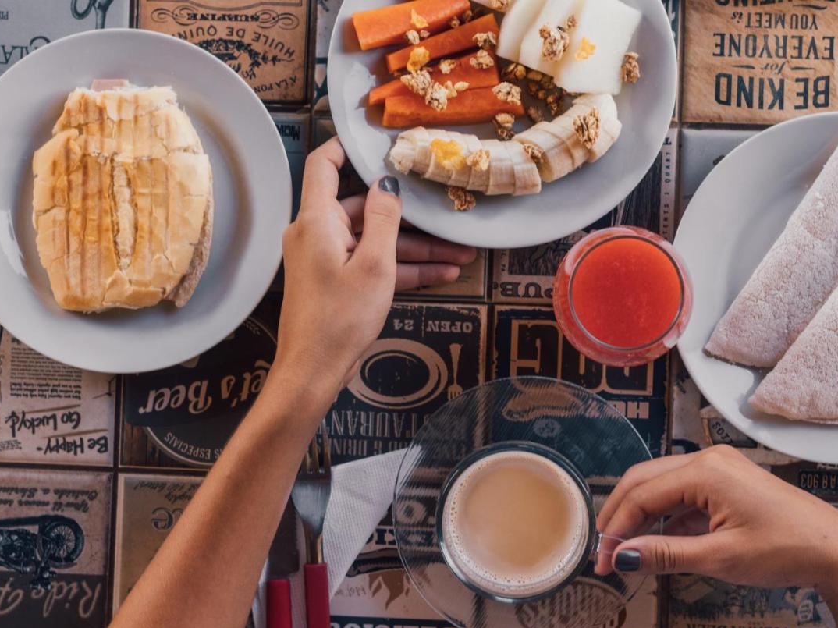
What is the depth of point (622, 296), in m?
0.685
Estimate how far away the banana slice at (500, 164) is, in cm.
70.4
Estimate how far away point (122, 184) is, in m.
0.711
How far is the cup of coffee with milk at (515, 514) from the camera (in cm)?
70.0
